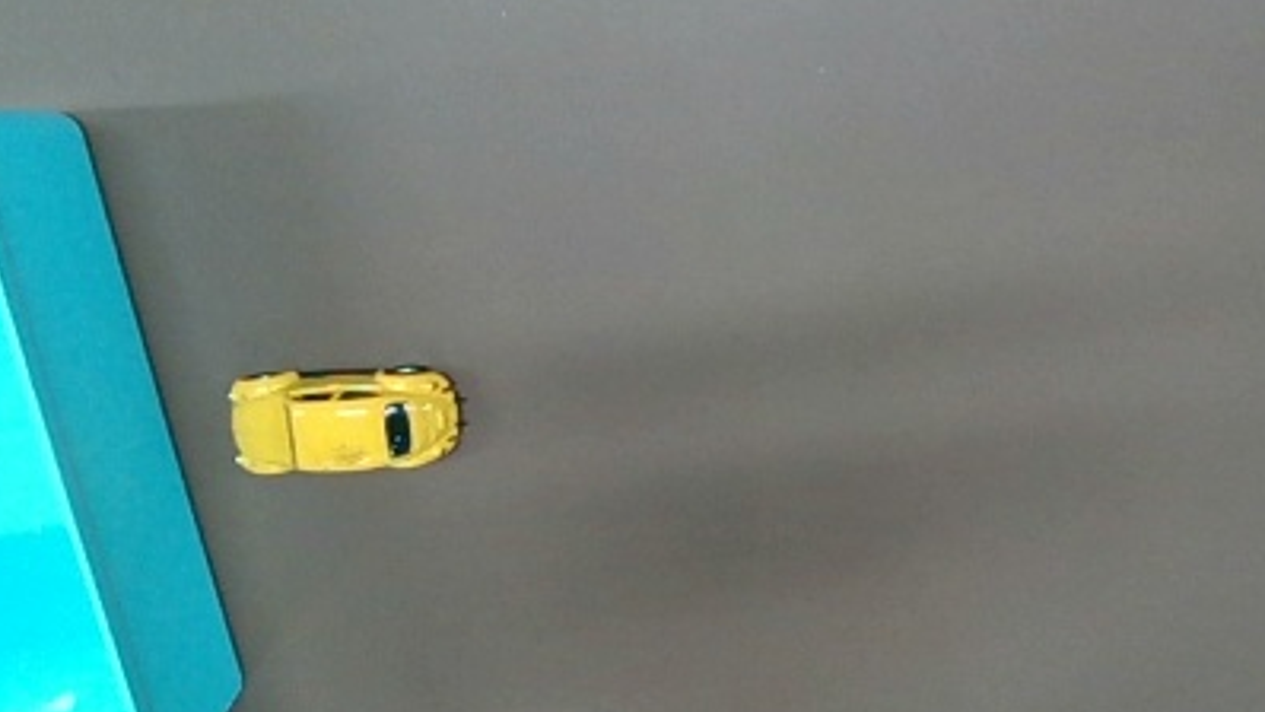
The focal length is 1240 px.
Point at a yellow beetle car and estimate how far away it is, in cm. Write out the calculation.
Location: (300, 421)
Edges: (234, 426), (463, 415)
Apparent span = √((463 - 234)² + (426 - 415)²) = 229 px
Physical span ≈ 10.4 cm
Depth = focal length · physical span / apparent span = 1240 · 10.4 / 229 = 56.3 cm
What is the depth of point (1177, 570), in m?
0.613
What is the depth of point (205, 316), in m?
0.585
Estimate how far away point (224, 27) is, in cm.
55.7
